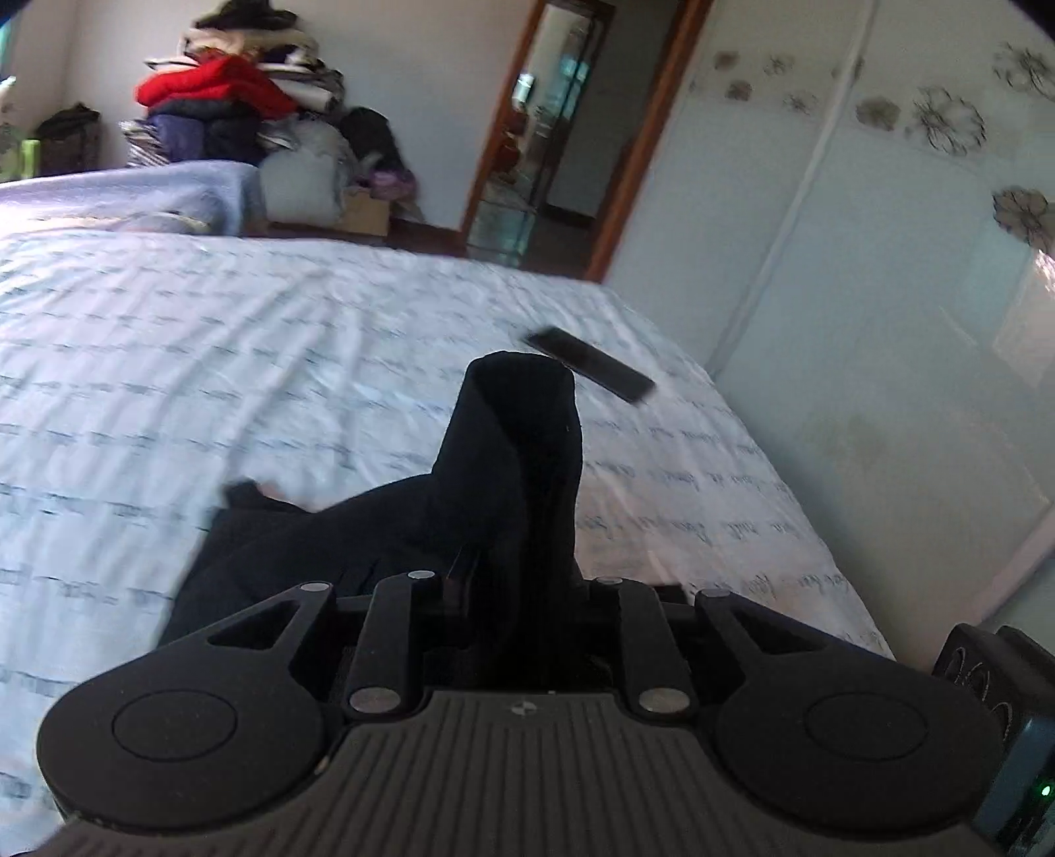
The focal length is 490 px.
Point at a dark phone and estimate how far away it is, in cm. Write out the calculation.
Location: (591, 363)
Endpoints: (535, 330), (648, 396)
Apparent span = sqrt((648 - 535)^2 + (396 - 330)^2) = 131 px
Actual span: about 16.8 cm
Distance = focal length * actual span / apparent span = 490 * 16.8 / 131 = 62.8 cm
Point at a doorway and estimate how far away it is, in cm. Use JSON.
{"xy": [548, 132], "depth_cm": 373.1}
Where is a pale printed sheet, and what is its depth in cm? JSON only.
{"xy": [198, 370], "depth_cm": 37.8}
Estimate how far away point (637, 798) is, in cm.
4.3
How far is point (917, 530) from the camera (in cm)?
54.1
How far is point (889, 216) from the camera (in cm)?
59.9
